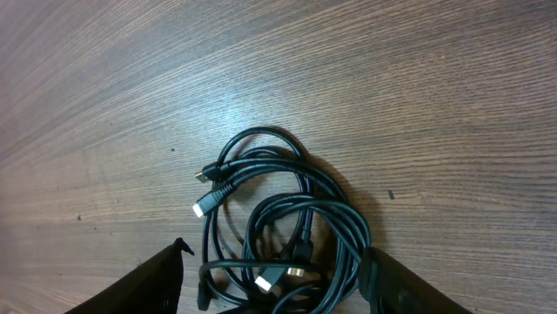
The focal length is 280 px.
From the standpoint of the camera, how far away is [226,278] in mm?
282

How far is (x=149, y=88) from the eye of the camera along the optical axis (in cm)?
30.0

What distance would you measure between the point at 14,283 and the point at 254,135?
684 millimetres

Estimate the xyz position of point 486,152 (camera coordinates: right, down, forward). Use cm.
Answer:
(12.6, -0.2, 16.7)

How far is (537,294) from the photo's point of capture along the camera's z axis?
0.542 feet

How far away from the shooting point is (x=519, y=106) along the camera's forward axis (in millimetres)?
157

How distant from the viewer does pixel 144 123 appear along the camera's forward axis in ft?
1.020

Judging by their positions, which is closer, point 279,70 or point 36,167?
point 279,70

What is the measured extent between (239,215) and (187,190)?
6.8cm

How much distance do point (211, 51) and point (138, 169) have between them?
6.56 inches

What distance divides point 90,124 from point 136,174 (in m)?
0.105

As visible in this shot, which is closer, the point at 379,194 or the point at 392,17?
the point at 392,17

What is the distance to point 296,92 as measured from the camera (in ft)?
0.722

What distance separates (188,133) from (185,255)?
0.443 feet

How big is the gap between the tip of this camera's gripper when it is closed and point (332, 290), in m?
0.132

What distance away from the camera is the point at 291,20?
0.700 ft

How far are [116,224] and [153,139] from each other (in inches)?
5.70

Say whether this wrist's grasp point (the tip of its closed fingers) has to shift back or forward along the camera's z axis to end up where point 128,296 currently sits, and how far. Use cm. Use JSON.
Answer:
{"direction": "back", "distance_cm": 3.4}

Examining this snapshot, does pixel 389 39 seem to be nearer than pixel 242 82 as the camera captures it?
Yes

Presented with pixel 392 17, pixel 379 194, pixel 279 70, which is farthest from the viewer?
pixel 279 70

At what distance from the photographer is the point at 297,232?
0.724ft

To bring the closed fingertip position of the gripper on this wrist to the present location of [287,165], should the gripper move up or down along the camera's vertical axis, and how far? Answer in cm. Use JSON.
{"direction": "up", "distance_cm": 2.8}

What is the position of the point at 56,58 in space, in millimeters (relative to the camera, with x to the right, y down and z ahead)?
(-299, -134, 380)

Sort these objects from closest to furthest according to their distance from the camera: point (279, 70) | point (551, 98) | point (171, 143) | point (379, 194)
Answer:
point (551, 98) < point (379, 194) < point (279, 70) < point (171, 143)

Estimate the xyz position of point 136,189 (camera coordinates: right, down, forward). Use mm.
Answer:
(-166, 40, 336)

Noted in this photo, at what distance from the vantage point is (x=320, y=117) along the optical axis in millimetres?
214

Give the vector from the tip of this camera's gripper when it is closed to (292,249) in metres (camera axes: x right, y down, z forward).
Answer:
(0.014, 0.039, 0.127)
